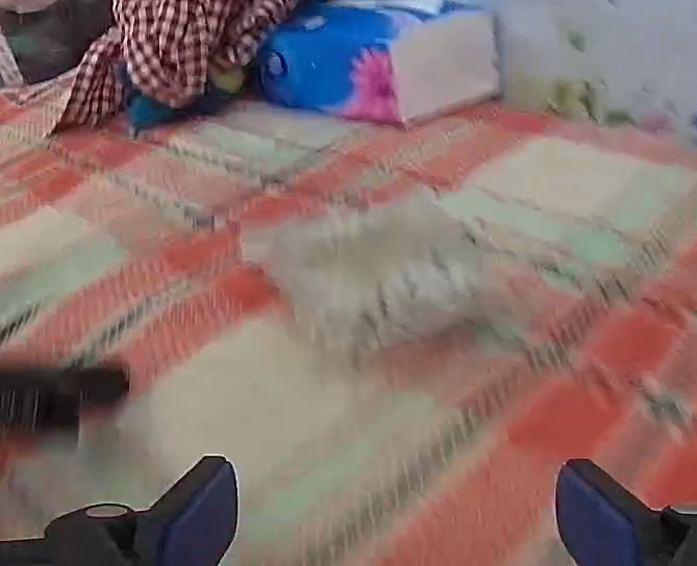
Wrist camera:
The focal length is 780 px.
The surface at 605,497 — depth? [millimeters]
About 107 millimeters.
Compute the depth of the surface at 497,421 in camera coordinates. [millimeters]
About 236 millimeters.
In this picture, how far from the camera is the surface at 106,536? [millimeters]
About 88 millimeters.
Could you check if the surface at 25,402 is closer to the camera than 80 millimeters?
No.
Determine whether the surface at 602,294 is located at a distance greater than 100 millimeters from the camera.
Yes.
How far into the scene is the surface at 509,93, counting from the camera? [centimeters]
About 49.6 centimeters.
